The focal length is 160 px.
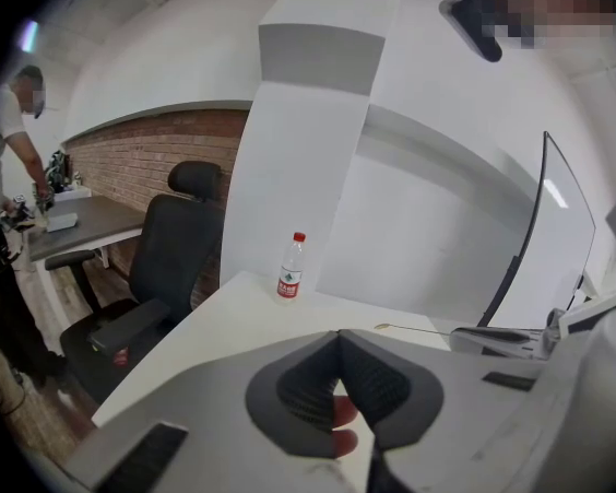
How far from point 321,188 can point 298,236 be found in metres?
0.19

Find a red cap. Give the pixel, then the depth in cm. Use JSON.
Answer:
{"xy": [299, 237], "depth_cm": 43.4}

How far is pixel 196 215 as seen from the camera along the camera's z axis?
688 millimetres

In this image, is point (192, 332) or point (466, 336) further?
point (192, 332)

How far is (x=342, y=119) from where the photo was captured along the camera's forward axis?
17.67 inches

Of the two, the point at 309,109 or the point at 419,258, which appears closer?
the point at 309,109

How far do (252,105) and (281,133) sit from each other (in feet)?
0.57

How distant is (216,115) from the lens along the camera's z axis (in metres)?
0.68

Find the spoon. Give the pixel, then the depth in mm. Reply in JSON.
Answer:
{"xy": [418, 330], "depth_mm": 461}

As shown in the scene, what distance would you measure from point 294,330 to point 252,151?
582 millimetres

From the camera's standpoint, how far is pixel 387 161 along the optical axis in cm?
61.0

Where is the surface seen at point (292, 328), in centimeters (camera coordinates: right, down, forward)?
(-4.3, 21.0, 39.7)

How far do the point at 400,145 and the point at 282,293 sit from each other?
2.447 ft

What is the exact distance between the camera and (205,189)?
70.4 cm

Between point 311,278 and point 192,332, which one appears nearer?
point 192,332

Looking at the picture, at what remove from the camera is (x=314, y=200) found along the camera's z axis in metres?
0.53

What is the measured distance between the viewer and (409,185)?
61.8 cm

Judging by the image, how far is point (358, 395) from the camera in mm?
76

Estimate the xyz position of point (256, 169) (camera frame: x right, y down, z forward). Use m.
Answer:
(-0.182, -0.264, 0.536)

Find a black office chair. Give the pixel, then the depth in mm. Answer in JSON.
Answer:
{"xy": [173, 255], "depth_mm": 634}
